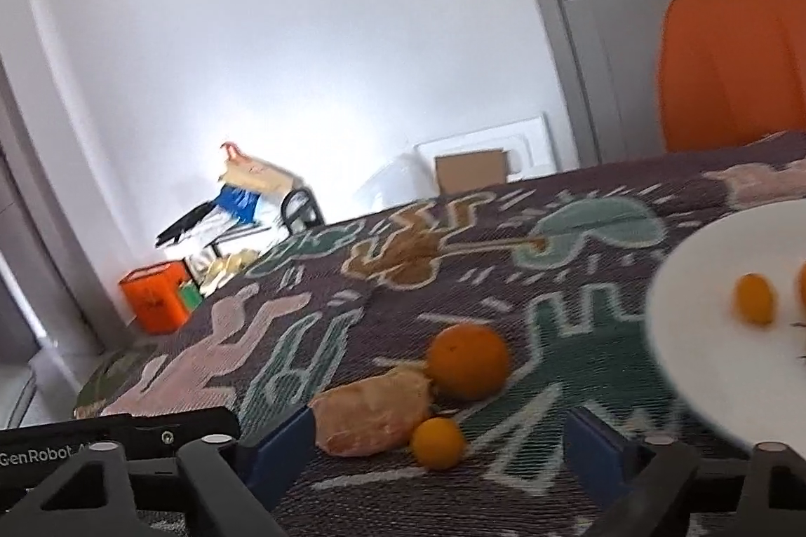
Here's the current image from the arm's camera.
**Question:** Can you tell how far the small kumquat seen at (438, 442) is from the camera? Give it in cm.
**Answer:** Approximately 22.9 centimeters.

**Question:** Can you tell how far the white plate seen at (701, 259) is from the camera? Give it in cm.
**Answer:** Approximately 25.4 centimeters.

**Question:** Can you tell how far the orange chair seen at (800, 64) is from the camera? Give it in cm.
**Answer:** Approximately 57.5 centimeters.

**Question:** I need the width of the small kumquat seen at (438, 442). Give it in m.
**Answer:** About 0.026 meters across.

